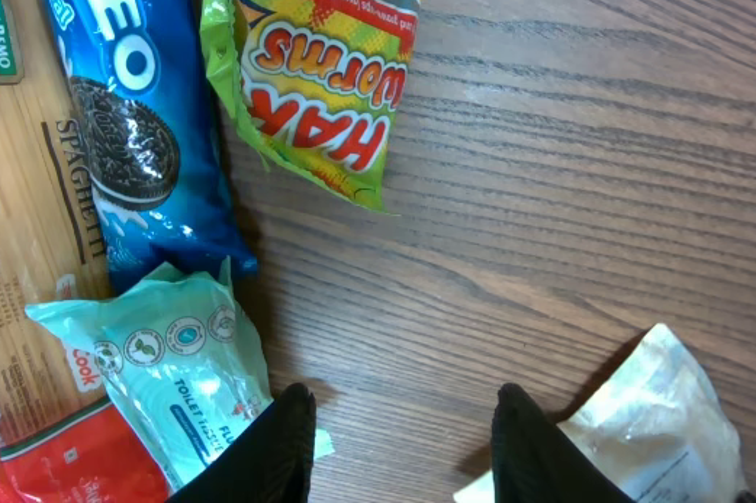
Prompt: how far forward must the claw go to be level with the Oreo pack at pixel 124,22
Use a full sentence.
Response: The forward distance from the fingertips along the gripper's pointing direction to the Oreo pack at pixel 124,22 is 9.7 cm.

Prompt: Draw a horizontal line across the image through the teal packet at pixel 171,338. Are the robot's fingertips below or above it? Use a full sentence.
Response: In the image, the robot's fingertips are below the teal packet at pixel 171,338.

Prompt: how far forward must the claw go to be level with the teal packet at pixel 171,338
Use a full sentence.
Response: The forward distance from the fingertips along the gripper's pointing direction to the teal packet at pixel 171,338 is 7.0 cm.

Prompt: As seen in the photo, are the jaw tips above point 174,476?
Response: Yes.

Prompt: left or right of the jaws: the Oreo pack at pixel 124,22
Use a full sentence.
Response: Relative to the gripper, the Oreo pack at pixel 124,22 is on the left.

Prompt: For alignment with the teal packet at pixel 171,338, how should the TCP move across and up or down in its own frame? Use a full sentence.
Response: The sideways and vertical offset from the gripper's axis to the teal packet at pixel 171,338 is 8.3 cm left and 3.6 cm down.

